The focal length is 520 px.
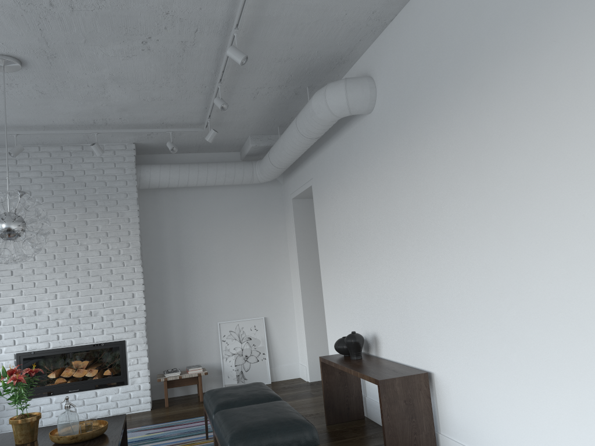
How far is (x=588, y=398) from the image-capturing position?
91.8 inches

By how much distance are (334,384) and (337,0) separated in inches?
129

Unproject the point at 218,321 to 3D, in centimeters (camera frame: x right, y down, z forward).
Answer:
(-107, 133, 694)

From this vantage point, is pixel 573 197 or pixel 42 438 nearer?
pixel 573 197

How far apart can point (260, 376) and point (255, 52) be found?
438 cm

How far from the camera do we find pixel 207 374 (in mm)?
6280

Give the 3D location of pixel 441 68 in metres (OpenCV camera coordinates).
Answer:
(0.92, -0.99, 3.29)

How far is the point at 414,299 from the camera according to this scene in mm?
3856

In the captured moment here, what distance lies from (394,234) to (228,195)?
359cm

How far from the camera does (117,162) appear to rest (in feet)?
20.6

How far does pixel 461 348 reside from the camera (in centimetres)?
330

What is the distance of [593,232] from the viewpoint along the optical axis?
225cm

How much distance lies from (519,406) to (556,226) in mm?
1035

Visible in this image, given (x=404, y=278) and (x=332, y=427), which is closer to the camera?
(x=404, y=278)

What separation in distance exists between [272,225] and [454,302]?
423cm

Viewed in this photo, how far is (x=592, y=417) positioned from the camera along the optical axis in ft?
7.60

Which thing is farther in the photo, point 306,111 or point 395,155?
point 306,111

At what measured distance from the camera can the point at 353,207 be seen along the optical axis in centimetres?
488

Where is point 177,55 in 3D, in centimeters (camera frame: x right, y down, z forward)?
(-96, -134, 412)

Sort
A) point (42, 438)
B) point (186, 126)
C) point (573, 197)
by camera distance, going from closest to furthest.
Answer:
point (573, 197), point (42, 438), point (186, 126)

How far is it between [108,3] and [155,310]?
434cm

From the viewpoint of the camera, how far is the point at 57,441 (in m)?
3.46

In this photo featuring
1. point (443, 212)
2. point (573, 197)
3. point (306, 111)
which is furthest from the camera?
point (306, 111)
